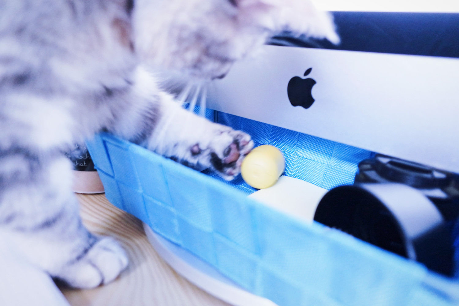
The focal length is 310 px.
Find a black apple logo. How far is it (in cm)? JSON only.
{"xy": [301, 91], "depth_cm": 32.5}
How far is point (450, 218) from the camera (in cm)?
24.5
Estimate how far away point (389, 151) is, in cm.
29.0
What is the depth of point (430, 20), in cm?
26.6
